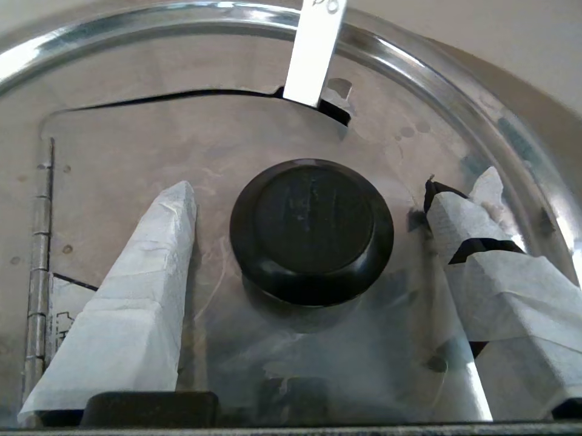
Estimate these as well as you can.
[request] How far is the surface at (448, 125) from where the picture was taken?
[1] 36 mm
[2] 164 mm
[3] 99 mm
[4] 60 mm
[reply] 2
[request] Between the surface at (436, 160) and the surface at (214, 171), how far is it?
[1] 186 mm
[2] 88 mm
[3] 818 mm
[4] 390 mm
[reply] 2
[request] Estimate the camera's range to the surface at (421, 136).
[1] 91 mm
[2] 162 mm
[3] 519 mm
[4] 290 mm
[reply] 2
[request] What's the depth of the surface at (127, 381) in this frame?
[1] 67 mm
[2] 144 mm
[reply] 1
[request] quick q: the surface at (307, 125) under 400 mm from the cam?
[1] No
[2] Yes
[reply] 2
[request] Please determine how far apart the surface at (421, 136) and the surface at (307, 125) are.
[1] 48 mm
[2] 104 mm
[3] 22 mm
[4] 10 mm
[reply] 1
